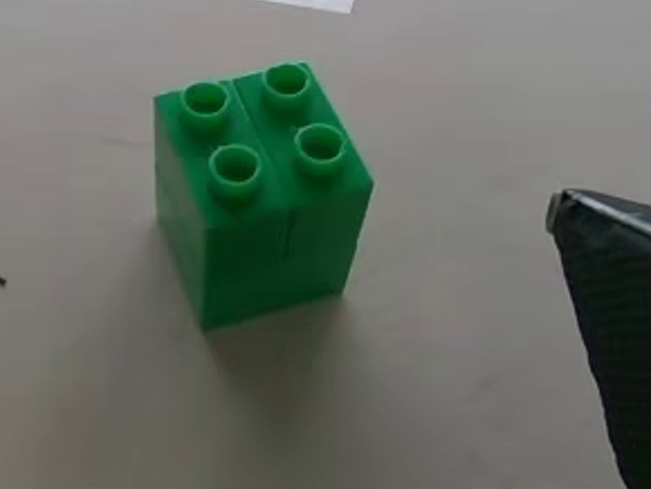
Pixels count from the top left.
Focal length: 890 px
Next: the surface at [212, 285] or the surface at [411, 79], which is closer to the camera?
The surface at [212, 285].
what is distance of the green cube at [257, 189] to the camera
14.3 centimetres.
From the camera, how far is the surface at [351, 427]?
15.8 centimetres.
What's the z-distance of the surface at [322, 131] from the camera?
14.8 centimetres.
Length of the straight line joining the surface at [351, 427] and the green cube at [257, 189]?
4.6 centimetres.
Which of the surface at [631, 458] and the surface at [158, 362] is at the front, depth-wise?
The surface at [631, 458].
